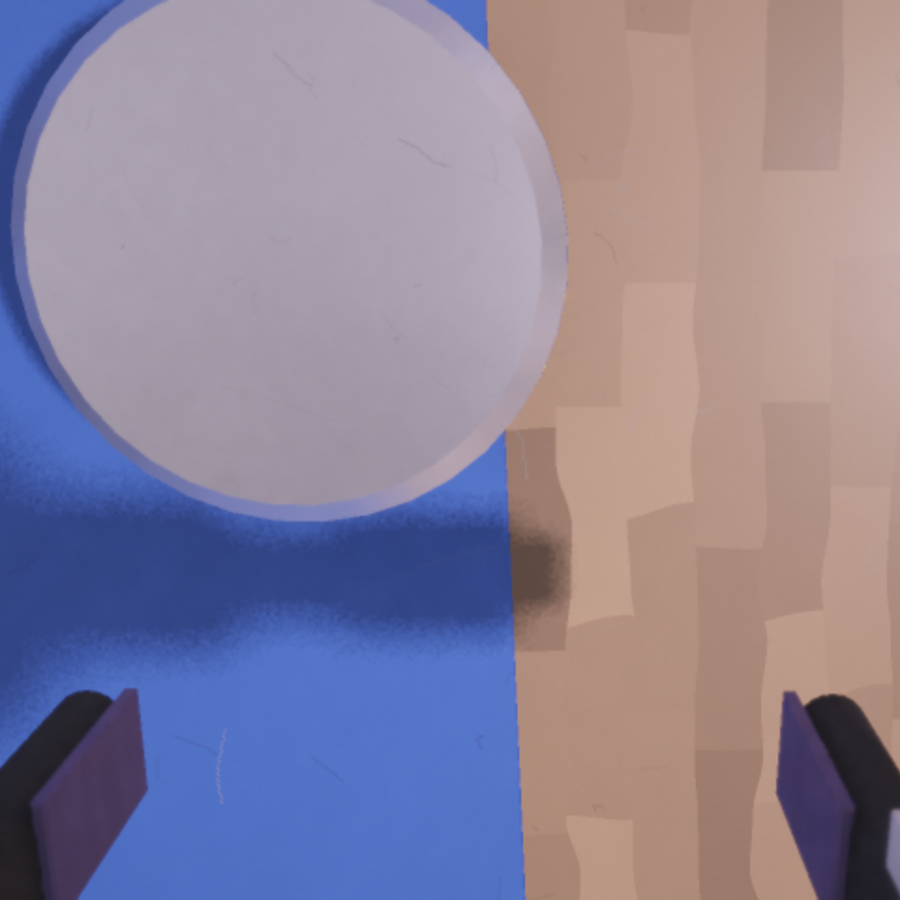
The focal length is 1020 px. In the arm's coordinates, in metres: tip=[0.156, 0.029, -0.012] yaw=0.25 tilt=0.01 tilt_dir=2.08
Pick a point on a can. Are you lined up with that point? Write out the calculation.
Can: at (289, 248)
Where the gripper would land: (486, 570)
Offset right in the image ≈ -0.027 m
Offset up in the image ≈ 0.064 m
Image right, in the arm's axes = (cos(yaw), sin(yaw)) = (cos(0.25), sin(0.25)) = (0.969, 0.247)
Image up, in the arm's axes = (-sin(yaw), cos(yaw)) = (-0.247, 0.969)
Move = offset right · image right + offset up · image up = -0.027 · (0.969, 0.247) + 0.064 · (-0.247, 0.969) = (-0.042, 0.055) m
New position = tip + move = (0.156, 0.029) + (-0.042, 0.055) = (0.114, 0.084) m
Distance to move = √((-0.042)² + 0.055²) = 0.069 m
Lined up (within 0.02 m)? 0.069 ≥ 0.02, so no
